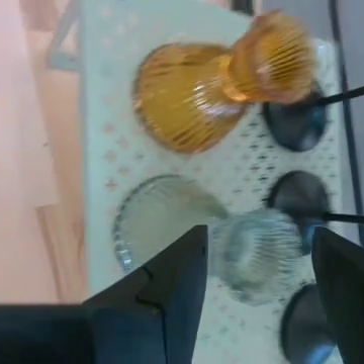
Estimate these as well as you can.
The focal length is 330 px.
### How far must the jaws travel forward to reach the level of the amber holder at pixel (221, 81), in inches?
3.2 in

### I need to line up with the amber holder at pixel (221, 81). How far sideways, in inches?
Left by 0.6 in

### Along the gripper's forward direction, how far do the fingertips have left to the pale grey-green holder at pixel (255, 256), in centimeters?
3.4 cm

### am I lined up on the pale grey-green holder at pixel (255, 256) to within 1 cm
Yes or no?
No

